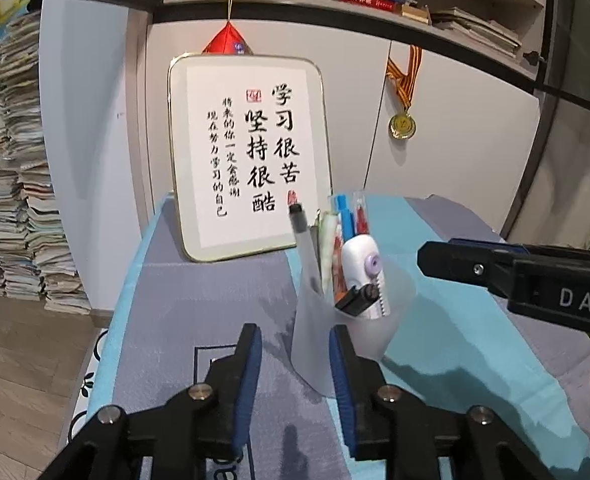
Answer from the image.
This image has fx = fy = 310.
distance from camera to the point at (365, 218) (cm): 21.3
camera depth of the point at (248, 106) (cm): 32.9
the point at (190, 95) distance from the point at (365, 218) (cm): 23.6
